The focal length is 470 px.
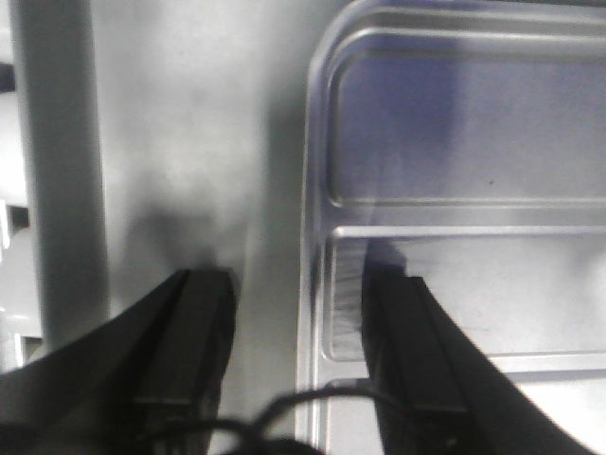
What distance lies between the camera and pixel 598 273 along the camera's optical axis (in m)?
0.130

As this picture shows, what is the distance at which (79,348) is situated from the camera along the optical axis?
0.078 meters

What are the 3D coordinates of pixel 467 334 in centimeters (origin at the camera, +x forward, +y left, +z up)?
(13.5, -5.0, -3.7)

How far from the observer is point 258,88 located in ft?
0.370

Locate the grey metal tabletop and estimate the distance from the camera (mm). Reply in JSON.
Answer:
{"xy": [171, 142], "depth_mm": 116}

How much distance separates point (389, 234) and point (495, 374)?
0.050 m

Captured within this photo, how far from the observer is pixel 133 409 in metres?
0.076

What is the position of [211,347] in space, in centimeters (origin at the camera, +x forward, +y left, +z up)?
(9.7, 1.7, -2.9)

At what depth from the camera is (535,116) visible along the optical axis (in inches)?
4.57

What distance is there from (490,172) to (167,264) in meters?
0.088

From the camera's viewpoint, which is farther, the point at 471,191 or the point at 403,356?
the point at 471,191

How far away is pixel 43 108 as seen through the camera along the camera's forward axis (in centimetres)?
9.5

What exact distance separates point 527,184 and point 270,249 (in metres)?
0.069

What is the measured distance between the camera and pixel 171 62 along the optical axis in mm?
111

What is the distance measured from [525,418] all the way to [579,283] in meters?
0.081

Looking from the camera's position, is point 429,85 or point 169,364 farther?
point 429,85

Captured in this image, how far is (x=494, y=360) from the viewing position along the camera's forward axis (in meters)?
0.138

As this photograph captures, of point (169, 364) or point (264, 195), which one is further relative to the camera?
point (264, 195)
